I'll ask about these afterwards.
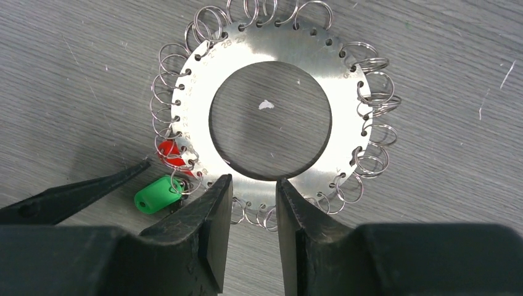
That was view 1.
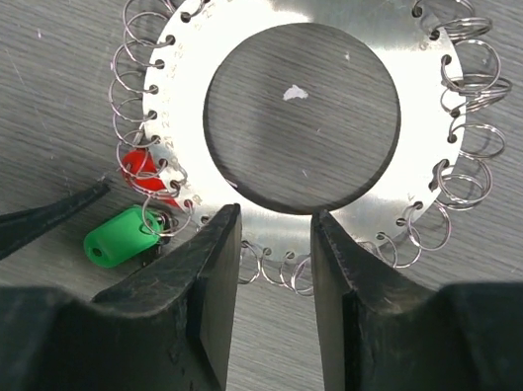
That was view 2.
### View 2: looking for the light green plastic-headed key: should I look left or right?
left

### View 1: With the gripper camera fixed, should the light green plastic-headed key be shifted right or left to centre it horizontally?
right

